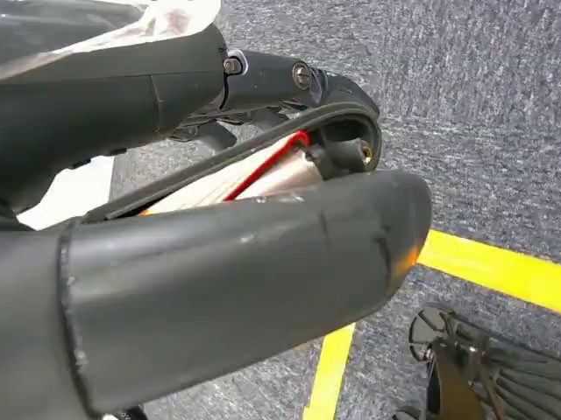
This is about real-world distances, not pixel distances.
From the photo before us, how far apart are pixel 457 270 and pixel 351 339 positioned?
0.229 m

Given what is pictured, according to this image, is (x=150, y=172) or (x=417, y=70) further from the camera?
(x=150, y=172)

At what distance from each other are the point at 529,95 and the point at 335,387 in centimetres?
56.3

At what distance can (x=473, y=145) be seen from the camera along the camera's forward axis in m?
0.546

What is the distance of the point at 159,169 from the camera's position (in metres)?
1.229

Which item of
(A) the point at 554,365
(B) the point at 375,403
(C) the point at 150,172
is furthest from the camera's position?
(C) the point at 150,172

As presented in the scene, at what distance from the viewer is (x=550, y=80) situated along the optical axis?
48.6 cm

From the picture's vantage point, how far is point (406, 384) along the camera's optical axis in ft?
1.994

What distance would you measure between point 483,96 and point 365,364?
46.6 centimetres

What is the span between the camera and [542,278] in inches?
19.07

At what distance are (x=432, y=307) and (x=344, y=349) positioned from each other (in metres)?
0.198

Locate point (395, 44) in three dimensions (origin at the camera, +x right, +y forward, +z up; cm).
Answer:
(19.1, 63.7, 27.6)

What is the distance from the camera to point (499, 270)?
51.8 cm

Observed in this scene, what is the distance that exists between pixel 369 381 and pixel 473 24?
58.6 centimetres

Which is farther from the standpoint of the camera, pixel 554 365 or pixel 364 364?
pixel 364 364

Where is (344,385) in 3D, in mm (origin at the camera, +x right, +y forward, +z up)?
(116, 686, -318)

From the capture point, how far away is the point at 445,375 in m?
0.402

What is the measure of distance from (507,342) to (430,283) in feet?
0.405

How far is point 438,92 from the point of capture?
1.916ft

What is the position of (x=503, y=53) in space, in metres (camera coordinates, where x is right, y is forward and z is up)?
(0.304, 0.524, 0.213)

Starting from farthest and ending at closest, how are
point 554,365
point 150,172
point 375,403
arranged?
point 150,172, point 375,403, point 554,365

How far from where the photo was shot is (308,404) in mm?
743
